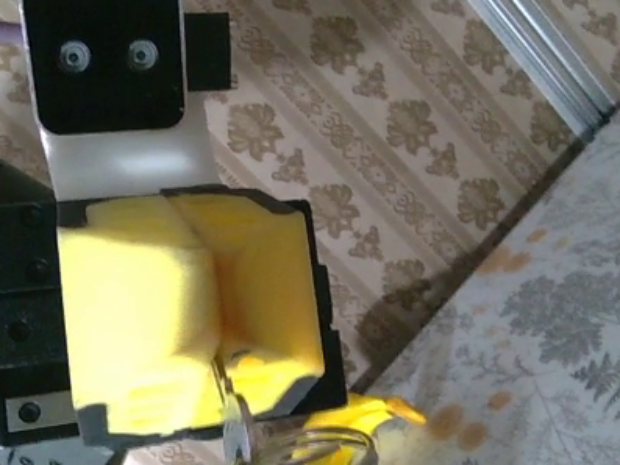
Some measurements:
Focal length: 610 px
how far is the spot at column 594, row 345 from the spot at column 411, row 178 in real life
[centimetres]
Approximately 33.4 centimetres.
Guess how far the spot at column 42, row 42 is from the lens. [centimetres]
That's 15.9 centimetres.
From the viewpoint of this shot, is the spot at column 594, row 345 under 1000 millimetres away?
Yes
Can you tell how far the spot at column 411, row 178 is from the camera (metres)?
About 0.781 metres.
